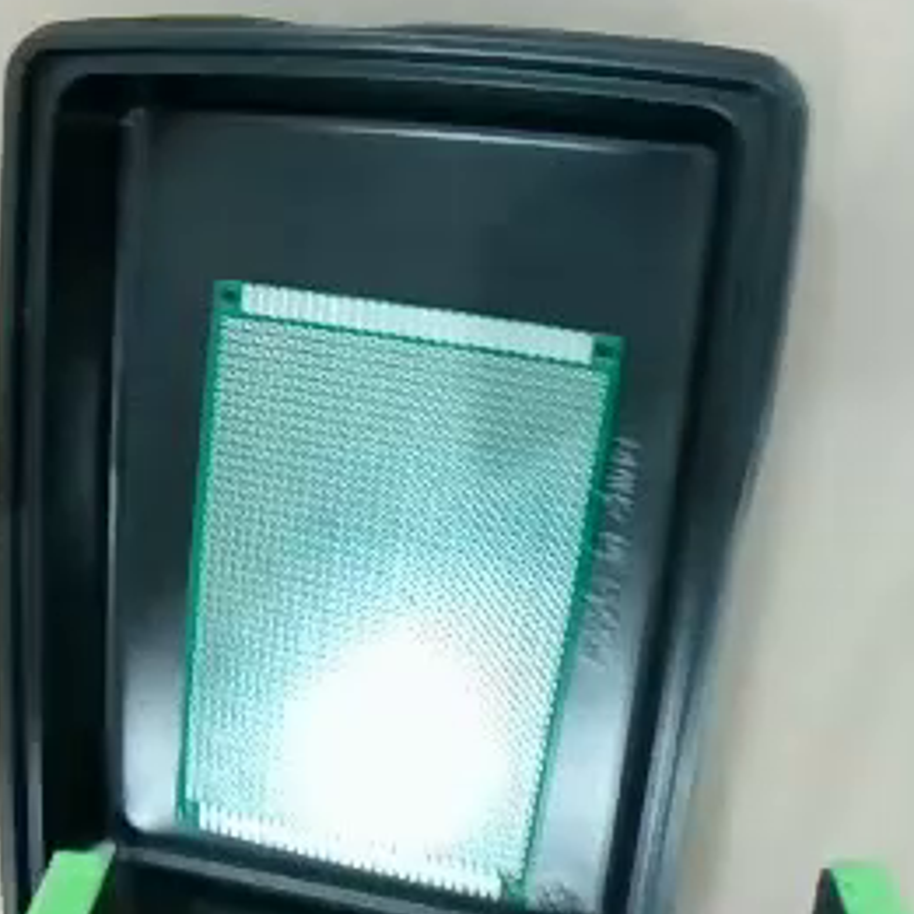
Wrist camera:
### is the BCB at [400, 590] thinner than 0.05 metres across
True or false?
false

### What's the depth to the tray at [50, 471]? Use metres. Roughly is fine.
about 0.23 metres

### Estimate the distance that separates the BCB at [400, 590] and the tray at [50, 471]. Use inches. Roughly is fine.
about 3 inches

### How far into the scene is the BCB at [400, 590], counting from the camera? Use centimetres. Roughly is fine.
about 25 centimetres

